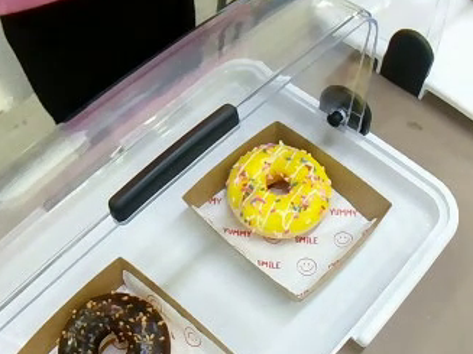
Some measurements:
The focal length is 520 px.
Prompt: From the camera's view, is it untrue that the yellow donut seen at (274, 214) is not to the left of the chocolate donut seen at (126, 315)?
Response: no

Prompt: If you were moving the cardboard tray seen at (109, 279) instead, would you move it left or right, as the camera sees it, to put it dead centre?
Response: right

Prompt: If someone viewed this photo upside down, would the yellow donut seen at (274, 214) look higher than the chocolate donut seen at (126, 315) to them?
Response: no

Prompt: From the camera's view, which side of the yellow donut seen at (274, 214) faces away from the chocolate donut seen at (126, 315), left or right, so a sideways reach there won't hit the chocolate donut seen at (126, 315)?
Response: right

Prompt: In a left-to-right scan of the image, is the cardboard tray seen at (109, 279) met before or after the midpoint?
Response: before

